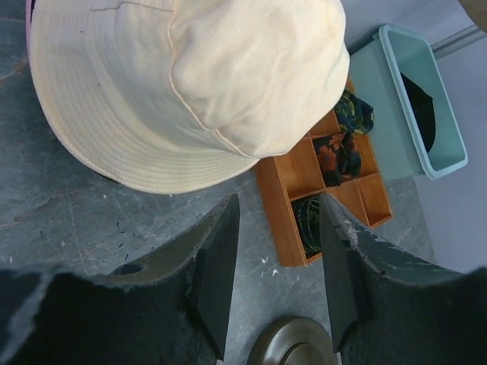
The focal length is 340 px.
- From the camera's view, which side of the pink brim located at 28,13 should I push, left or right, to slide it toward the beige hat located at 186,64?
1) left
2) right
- 1
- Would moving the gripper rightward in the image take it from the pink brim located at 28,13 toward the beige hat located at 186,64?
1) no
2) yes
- 2
